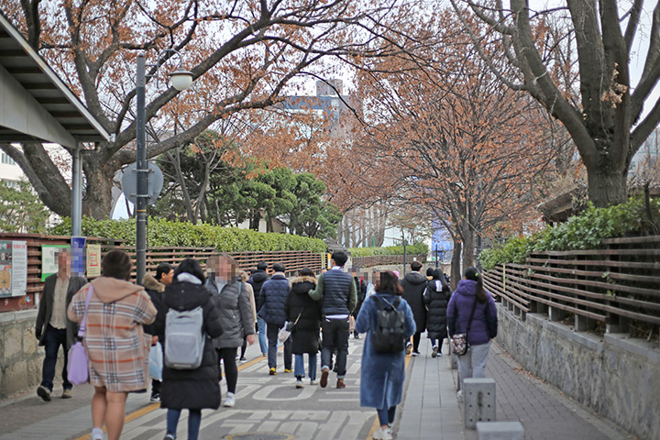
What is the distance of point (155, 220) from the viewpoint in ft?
66.7

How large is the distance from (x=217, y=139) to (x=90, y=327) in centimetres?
2592

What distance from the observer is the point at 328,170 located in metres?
44.5

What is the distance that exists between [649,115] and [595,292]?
5926 millimetres

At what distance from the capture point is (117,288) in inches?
254

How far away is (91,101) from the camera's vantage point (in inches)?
760

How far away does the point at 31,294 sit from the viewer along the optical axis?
11.3 metres

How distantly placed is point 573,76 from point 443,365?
44.3 feet

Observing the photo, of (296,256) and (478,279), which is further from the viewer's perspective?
(296,256)

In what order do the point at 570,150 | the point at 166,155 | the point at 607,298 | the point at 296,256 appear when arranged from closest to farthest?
1. the point at 607,298
2. the point at 570,150
3. the point at 166,155
4. the point at 296,256

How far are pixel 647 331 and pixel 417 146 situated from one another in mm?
21142

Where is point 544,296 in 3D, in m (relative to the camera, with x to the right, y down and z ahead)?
(3.63, 1.29, 13.03)

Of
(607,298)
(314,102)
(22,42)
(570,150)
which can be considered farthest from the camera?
(570,150)

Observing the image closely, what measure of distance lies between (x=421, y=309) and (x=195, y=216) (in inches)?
846

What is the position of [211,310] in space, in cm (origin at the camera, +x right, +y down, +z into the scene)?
(-101, 77, 656)

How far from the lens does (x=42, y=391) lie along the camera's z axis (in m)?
9.66

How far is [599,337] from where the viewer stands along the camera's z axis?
9.24 meters

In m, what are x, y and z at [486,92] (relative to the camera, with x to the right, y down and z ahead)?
(5.57, -4.56, 27.48)

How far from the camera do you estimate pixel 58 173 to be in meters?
18.0

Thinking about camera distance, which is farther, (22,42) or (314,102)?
(314,102)

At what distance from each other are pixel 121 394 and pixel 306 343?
16.3ft

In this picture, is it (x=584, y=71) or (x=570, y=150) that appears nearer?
(x=584, y=71)

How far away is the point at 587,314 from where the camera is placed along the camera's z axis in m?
9.56
